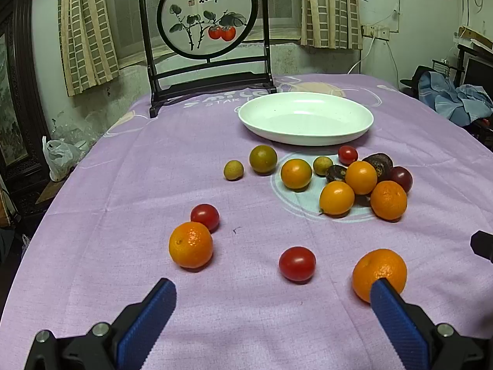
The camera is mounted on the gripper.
Depth to the dark stand near x=208, y=39, please. Give it in millimeters. A rough figure will do. -> 518
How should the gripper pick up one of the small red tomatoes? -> Close the fingers gently around its sides so the soft skin isn't crushed.
Guess how far the purple tablecloth near x=234, y=337 is from the lens. Give it in millimeters. A rough figure will do. -> 156
Judging from the image, how far is the red tomato near x=297, y=263 from the empty white plate near x=305, y=118 (millimeters)? A rough figure will do. -> 357
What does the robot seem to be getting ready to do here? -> It seems to be about to pick up the small fruits scattered on the table, perhaps to put them on the plate.
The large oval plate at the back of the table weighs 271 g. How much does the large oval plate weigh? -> 271 g
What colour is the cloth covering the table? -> The cloth is light purple.
